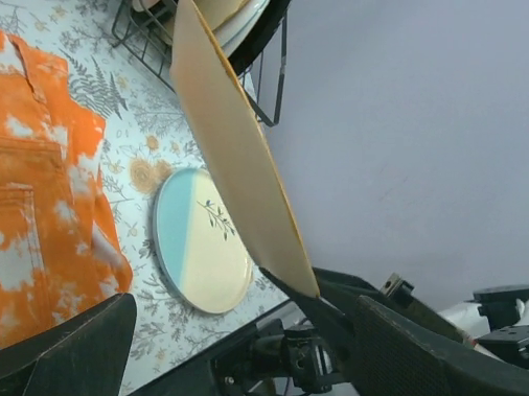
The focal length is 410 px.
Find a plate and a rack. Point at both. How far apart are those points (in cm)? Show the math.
Plate: at (203, 255), depth ~ 57.6 cm
Rack: at (159, 52), depth ~ 58.0 cm
Offset in the image plane ~ 29.6 cm
Depth offset = 58.0 - 57.6 = 0.4 cm
Distance = sqrt(offset in the image plane**2 + depth offset**2) = sqrt(29.6**2 + 0.4**2) = 29.6 cm
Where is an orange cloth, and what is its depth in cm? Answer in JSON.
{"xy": [19, 251], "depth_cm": 33.1}
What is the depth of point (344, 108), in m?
0.77
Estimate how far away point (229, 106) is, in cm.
18.9
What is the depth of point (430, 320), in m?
0.24
